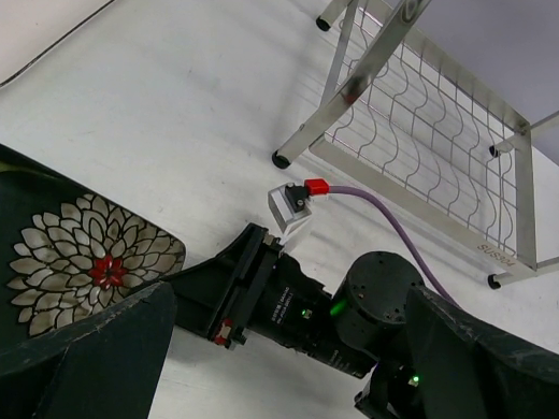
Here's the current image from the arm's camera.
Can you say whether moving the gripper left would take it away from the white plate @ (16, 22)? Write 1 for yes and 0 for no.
0
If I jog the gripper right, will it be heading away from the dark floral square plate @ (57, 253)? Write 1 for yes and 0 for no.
1
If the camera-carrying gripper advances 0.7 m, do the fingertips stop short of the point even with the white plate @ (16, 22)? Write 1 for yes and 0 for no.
0
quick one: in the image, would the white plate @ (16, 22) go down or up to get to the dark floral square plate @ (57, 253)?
down
